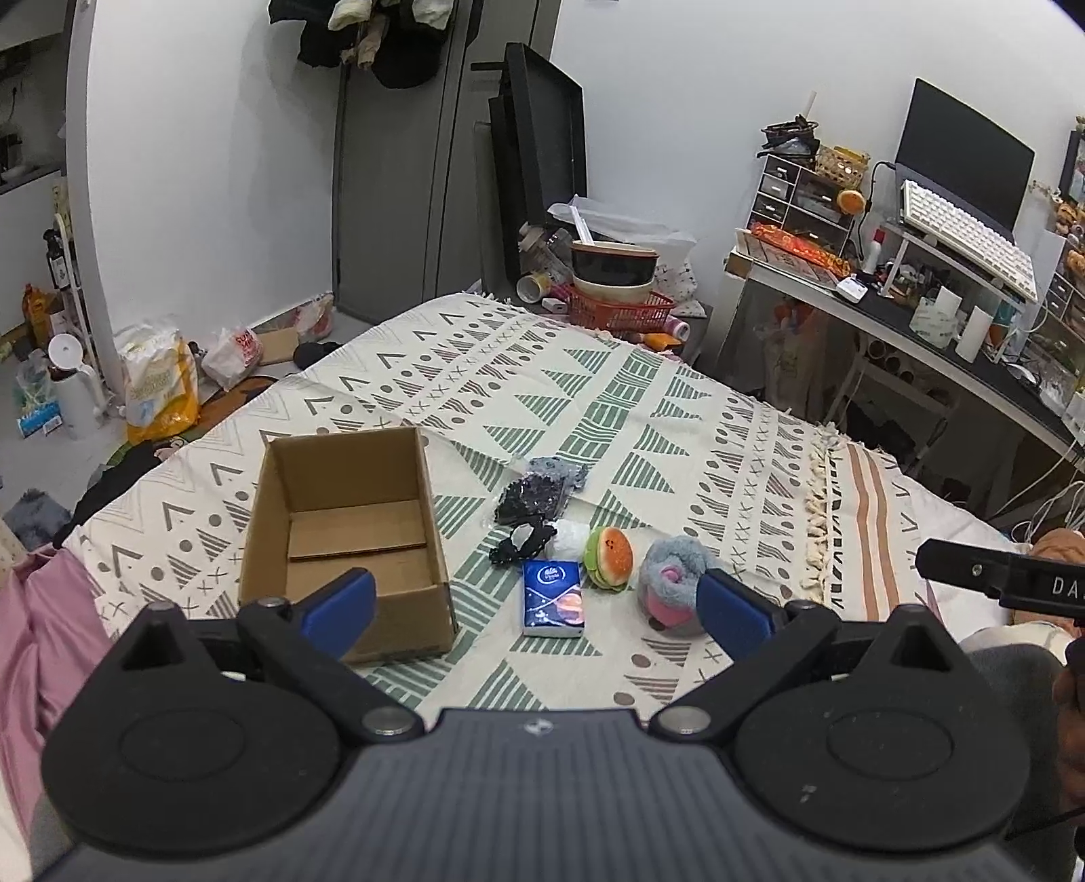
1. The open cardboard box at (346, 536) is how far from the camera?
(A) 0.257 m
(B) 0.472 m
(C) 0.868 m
B
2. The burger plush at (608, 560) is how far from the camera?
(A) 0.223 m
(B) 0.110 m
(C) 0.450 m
C
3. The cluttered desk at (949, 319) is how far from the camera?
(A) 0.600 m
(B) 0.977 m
A
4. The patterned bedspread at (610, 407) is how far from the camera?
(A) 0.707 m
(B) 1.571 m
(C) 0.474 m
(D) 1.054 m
A
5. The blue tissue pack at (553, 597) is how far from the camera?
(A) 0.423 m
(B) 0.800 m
A
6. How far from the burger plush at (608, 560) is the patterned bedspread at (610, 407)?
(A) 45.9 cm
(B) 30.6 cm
B
